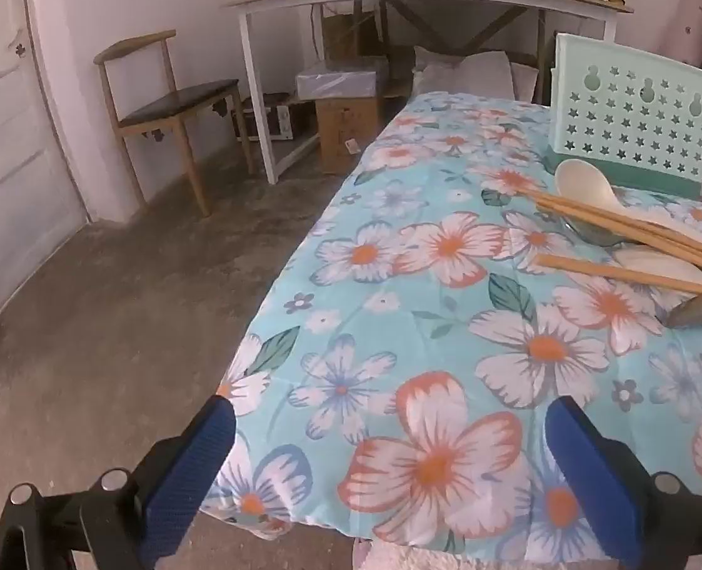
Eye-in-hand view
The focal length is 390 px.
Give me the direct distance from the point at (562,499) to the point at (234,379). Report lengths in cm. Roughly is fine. 16
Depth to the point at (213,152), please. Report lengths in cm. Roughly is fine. 173
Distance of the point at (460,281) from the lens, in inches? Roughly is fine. 8
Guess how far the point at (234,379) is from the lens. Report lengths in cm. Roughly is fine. 18
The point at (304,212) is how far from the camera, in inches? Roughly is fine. 49
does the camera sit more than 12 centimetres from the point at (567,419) no
